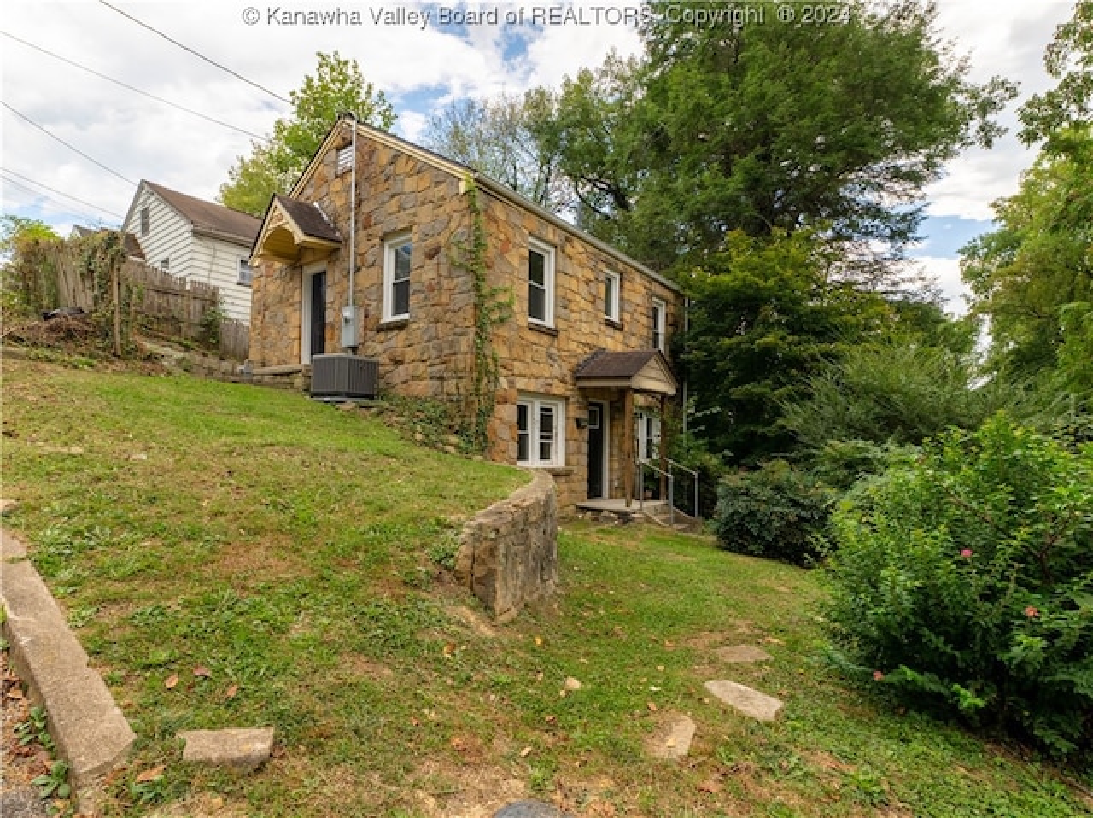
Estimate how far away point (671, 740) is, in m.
2.729
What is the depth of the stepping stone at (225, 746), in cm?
202.9
